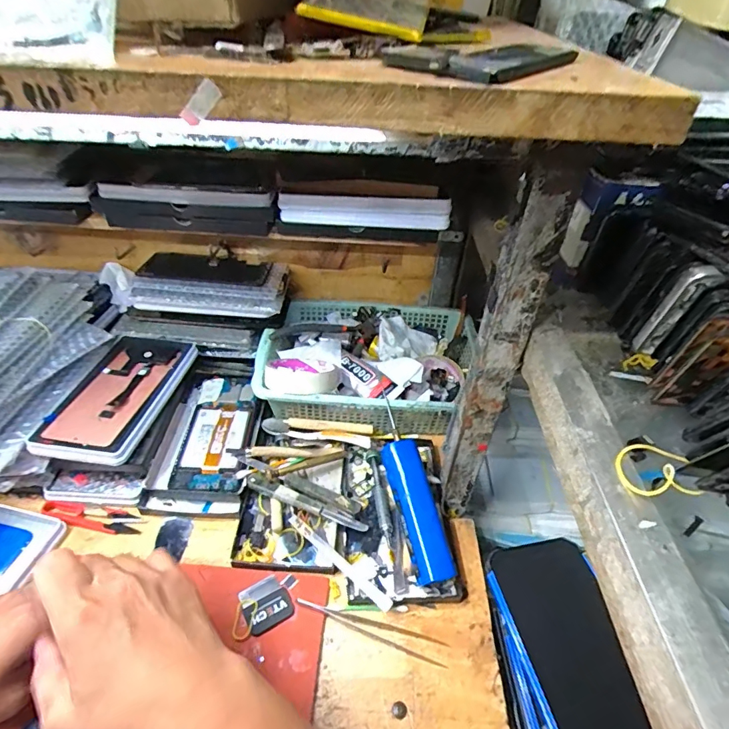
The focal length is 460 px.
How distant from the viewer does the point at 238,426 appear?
0.519 m

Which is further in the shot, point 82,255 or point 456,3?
point 82,255

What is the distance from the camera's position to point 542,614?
41.2 cm

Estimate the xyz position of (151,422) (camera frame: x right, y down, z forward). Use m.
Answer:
(-0.227, 0.062, 0.487)

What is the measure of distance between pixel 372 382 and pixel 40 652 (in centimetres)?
37.0

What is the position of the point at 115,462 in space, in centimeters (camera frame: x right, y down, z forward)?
(-23.5, 9.3, 43.3)

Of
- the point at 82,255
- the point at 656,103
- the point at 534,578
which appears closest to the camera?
the point at 656,103

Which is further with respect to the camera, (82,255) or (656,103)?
(82,255)

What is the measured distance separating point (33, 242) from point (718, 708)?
72.0 centimetres

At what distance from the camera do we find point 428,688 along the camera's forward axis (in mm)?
365

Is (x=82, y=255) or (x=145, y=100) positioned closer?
(x=145, y=100)

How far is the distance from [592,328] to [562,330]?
2.7cm

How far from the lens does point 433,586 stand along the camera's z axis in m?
0.421

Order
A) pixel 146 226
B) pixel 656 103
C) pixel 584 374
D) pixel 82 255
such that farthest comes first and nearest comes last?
pixel 82 255 → pixel 146 226 → pixel 584 374 → pixel 656 103

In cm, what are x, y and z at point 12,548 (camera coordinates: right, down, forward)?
(-32.6, 17.0, 42.4)

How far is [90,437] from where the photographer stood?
1.440ft

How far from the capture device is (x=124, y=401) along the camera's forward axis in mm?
477

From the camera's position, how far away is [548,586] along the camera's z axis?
16.65 inches

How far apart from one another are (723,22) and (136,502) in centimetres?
66.1

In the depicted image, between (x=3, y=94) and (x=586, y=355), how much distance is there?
351 mm

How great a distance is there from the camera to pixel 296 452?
503 mm

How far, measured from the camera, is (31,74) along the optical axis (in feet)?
0.586

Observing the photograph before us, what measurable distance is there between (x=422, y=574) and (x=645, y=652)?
0.226m
